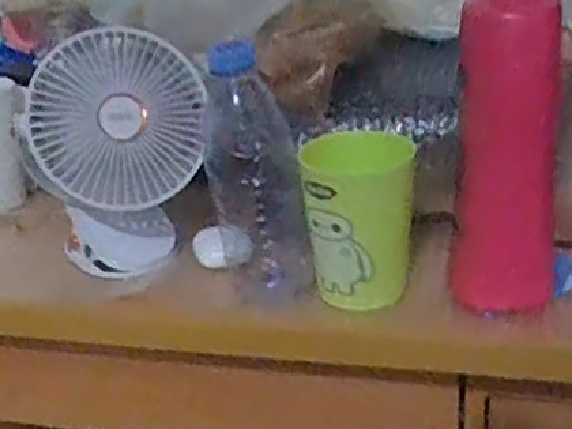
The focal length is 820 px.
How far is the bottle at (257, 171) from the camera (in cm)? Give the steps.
Edges: (232, 39), (271, 303)
Physical size ≈ 20.4 cm
Size in pixels = √((271 − 232)² + (303 − 39)²) = 267 px
Distance = focal length × physical size ÷ size in pixels = 820 × 20.4 ÷ 267 = 62.7 cm
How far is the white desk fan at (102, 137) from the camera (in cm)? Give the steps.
Edges: (113, 25), (113, 278)
Physical size ≈ 20.9 cm
Size in pixels = 278 − 25 = 253 px
Distance = focal length × physical size ÷ size in pixels = 820 × 20.9 ÷ 253 = 67.7 cm
